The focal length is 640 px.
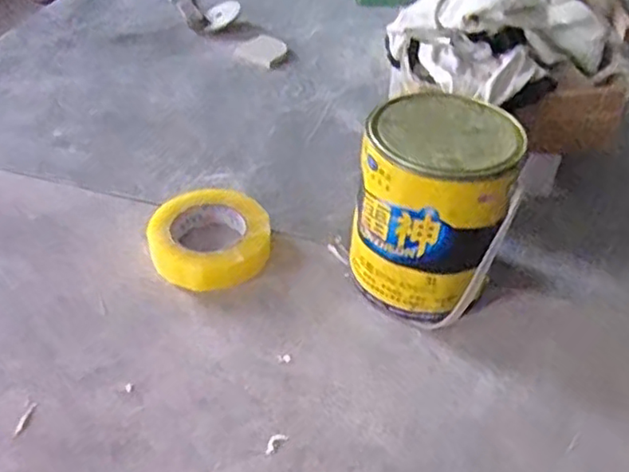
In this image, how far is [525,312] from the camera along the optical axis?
637 millimetres

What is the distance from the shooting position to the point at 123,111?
0.876m

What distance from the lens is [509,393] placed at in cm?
56.6

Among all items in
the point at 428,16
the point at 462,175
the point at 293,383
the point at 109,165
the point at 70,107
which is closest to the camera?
the point at 462,175

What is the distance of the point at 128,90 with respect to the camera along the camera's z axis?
917mm

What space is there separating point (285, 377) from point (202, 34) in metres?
0.669

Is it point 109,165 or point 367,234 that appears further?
point 109,165

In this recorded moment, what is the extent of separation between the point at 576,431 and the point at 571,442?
0.012 m

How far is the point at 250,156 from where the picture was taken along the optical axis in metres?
0.824

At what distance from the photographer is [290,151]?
0.839 meters

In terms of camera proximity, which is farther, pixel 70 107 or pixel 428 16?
pixel 70 107

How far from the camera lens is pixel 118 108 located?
879 millimetres

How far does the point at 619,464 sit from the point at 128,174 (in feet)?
1.966

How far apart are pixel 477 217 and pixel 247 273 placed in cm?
23.9

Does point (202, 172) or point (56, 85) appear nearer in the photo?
point (202, 172)

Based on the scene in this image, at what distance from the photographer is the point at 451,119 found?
1.894 feet

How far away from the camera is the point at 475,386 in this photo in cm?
57.1

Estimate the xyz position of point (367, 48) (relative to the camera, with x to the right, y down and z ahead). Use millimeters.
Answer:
(88, -311, 1064)

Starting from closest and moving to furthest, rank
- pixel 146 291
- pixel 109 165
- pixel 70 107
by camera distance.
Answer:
pixel 146 291 < pixel 109 165 < pixel 70 107

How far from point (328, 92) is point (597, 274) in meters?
0.451

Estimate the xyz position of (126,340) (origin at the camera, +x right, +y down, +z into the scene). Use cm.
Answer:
(-17.7, 9.9, 60.2)

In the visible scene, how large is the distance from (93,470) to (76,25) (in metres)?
0.800

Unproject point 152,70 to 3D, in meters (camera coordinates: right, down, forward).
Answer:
(-0.245, -0.250, 0.968)
